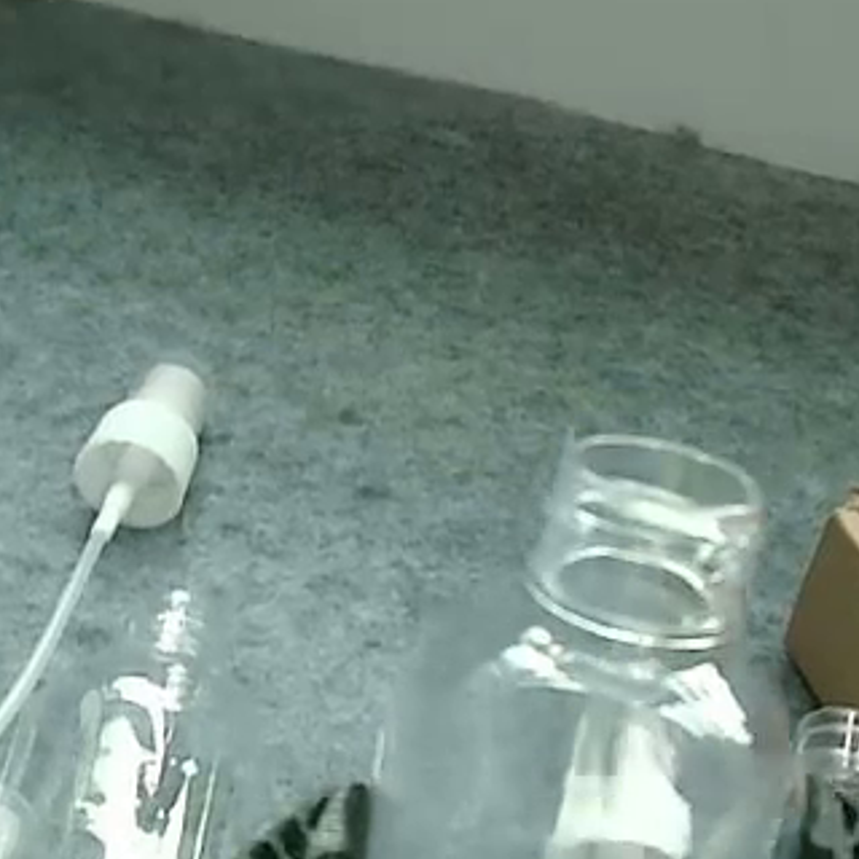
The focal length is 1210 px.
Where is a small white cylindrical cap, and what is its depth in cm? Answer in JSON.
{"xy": [140, 446], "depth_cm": 25.3}
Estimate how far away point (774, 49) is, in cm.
40.6
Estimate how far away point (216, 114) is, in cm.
39.6
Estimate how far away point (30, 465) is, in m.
0.275
